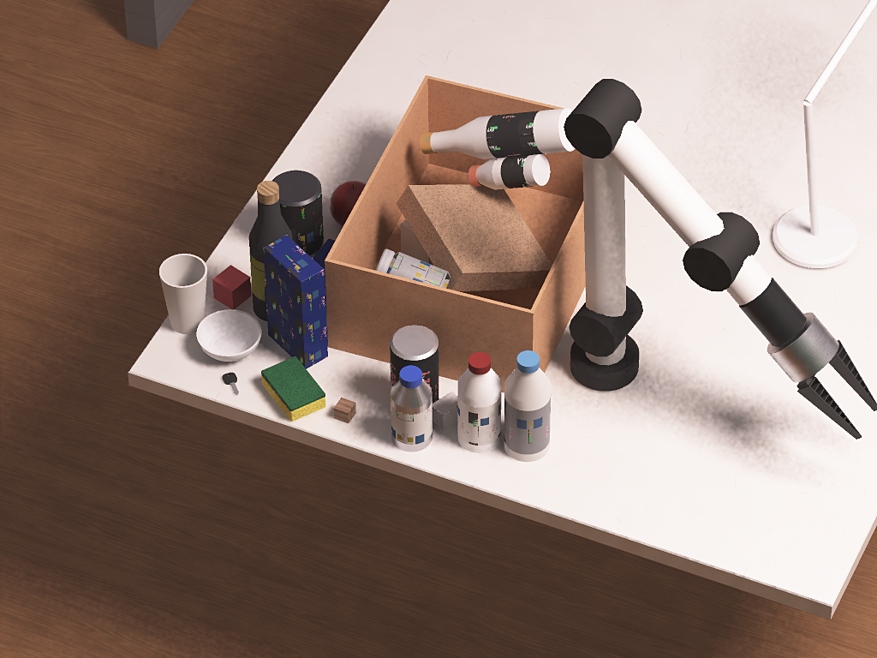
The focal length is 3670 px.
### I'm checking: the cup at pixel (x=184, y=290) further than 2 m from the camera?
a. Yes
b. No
a. Yes

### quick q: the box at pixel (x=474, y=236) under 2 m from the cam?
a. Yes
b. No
b. No

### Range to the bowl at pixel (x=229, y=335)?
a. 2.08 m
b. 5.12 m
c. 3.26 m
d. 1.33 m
b. 5.12 m

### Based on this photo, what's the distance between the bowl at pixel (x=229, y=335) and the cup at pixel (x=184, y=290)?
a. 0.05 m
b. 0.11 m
b. 0.11 m

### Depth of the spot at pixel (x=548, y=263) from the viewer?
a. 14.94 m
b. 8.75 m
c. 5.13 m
c. 5.13 m

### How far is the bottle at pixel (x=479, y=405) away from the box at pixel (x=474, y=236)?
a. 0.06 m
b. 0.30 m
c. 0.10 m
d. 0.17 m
b. 0.30 m

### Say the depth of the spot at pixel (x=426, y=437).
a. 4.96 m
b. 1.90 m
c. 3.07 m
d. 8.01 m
a. 4.96 m

